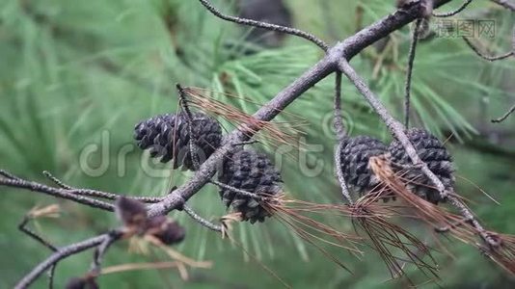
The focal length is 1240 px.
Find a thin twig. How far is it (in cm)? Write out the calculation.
Location: (339, 138)
Opposite edges: (337, 71), (348, 203)
Size in pixels = √((348 − 337)² + (203 − 71)²) = 132 px
Physical size ≈ 8.0 cm
Depth = focal length × physical size / size in pixels = 1240 × 8.0 / 132 = 75.2 cm
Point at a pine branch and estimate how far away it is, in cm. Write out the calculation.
Location: (413, 151)
Opposite edges: (339, 63), (492, 246)
Size in pixels = √((492 − 339)² + (246 − 63)²) = 239 px
Physical size ≈ 13.3 cm
Depth = focal length × physical size / size in pixels = 1240 × 13.3 / 239 = 69.0 cm
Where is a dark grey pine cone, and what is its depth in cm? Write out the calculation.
Location: (178, 138)
Opposite edges: (134, 137), (221, 139)
Size in pixels = √((221 − 134)² + (139 − 137)²) = 87 px
Physical size ≈ 5.3 cm
Depth = focal length × physical size / size in pixels = 1240 × 5.3 / 87 = 75.5 cm
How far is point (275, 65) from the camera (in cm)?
100.0
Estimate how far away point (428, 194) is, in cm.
69.8
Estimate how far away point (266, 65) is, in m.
1.005
